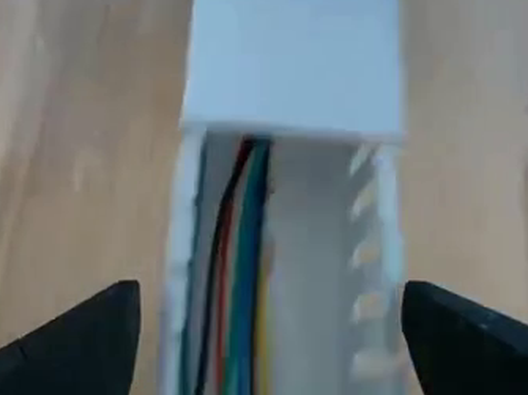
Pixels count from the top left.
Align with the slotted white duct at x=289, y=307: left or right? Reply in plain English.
Confirmed: right.
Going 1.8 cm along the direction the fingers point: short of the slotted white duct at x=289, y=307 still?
Yes.
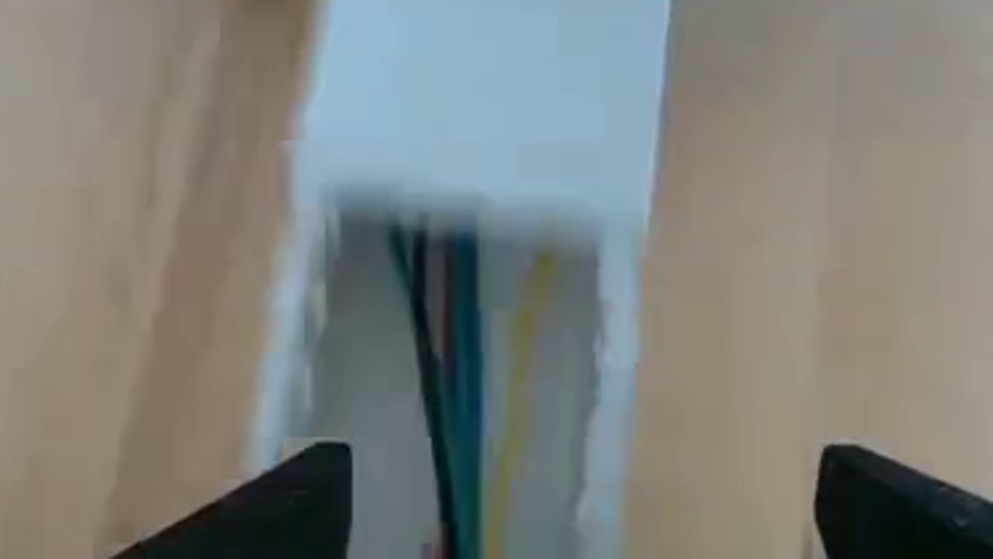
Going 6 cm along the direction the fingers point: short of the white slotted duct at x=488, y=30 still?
No.
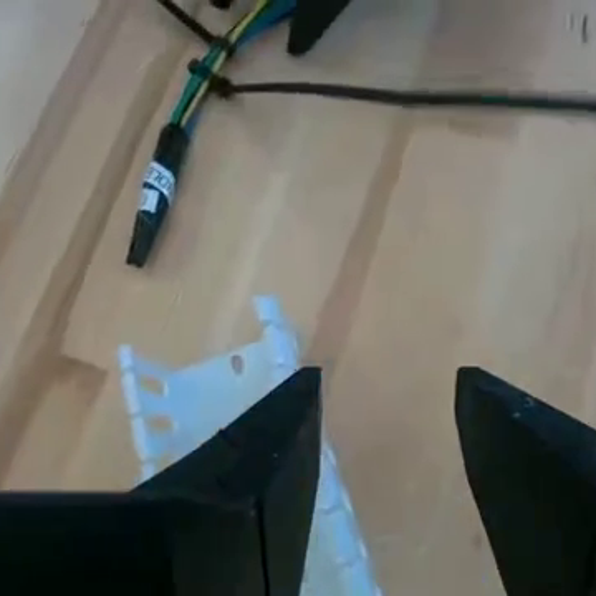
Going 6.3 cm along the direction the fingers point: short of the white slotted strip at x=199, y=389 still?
Yes.
